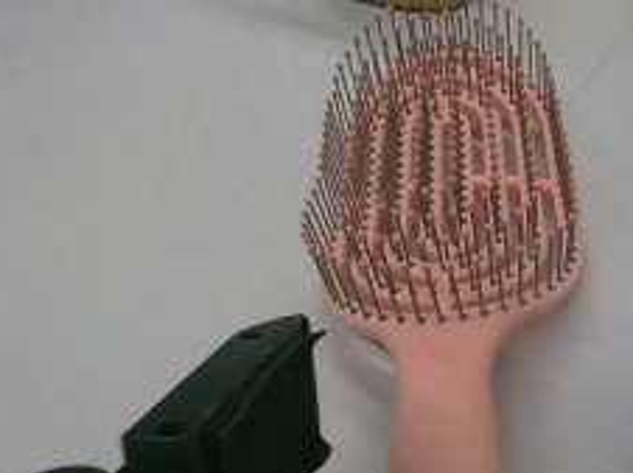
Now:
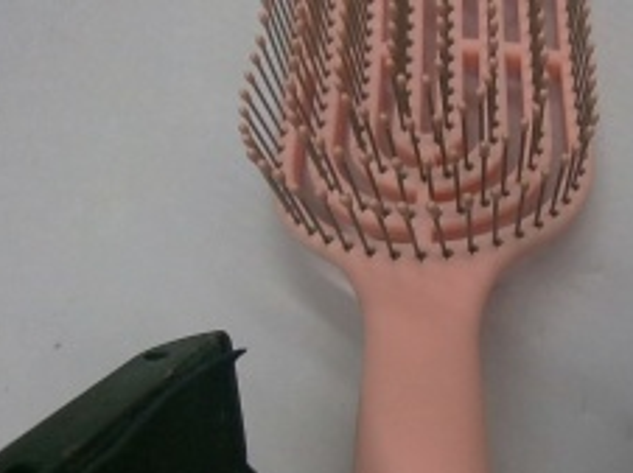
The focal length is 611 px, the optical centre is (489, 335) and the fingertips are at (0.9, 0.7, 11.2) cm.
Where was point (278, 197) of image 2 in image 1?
[327, 286]
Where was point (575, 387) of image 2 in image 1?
[580, 432]
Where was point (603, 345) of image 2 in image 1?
[603, 398]
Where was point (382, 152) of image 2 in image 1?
[411, 254]
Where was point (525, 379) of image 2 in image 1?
[536, 429]
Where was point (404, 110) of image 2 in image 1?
[428, 225]
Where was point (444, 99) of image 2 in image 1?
[459, 216]
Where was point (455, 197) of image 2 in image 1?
[469, 280]
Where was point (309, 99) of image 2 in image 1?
[354, 216]
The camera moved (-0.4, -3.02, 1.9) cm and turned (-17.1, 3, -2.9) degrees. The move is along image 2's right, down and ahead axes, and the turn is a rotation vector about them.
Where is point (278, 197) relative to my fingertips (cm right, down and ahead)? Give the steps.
Match in image 1: (327, 286)
Lens distortion: small
With the camera's turn undone = (327, 286) rotated by (17.1, -3, 2.9) degrees = (286, 79)
Disparity in y = 79 - 197 = -118 px
Pixels from centre = 79 - 335 = -256 px
Depth = (focal length · move down - pixels from centre · move ahead) / disparity = (611 · (-3.02) - (-256) · 1.9) / (-118) = (-1845.22 - (-486.4)) / (-118) = -1358.82 / (-118) = 11.5 cm
Right of the camera = (x - centre x) · depth / focal length = (278 - 489) · 11.5 / 611 = -4.0 cm
Down from the camera = (y - centre y) · depth / focal length = (197 - 335) · 11.5 / 611 = -2.6 cm
From the fingertips = (right, down, depth) - fingertips = (-4.0, -2.6, 11.5) - (0.9, 0.7, 11.2) = (-4.9, -3.3, 0.3) cm
Would the fingertips close on that exact spot? no
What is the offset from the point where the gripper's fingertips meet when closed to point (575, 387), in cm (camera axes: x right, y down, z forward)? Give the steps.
Match in image 1: (580, 432)
Lens distortion: small
With the camera's turn undone = (580, 432) rotated by (17.1, -3, 2.9) degrees = (547, 252)
Disparity in y = 252 - 387 = -135 px
Pixels from centre = 252 - 335 = -83 px
Depth = (focal length · move down - pixels from centre · move ahead) / disparity = (611 · (-3.02) - (-83) · 1.9) / (-135) = (-1845.22 - (-157.7)) / (-135) = -1687.52 / (-135) = 12.5 cm
Right of the camera = (x - centre x) · depth / focal length = (575 - 489) · 12.5 / 611 = 1.8 cm
Down from the camera = (y - centre y) · depth / focal length = (387 - 335) · 12.5 / 611 = 1.1 cm
From the fingertips = (right, down, depth) - fingertips = (1.8, 1.1, 12.5) - (0.9, 0.7, 11.2) = (0.9, 0.4, 1.3) cm
Would the fingertips close on that exact spot? maybe
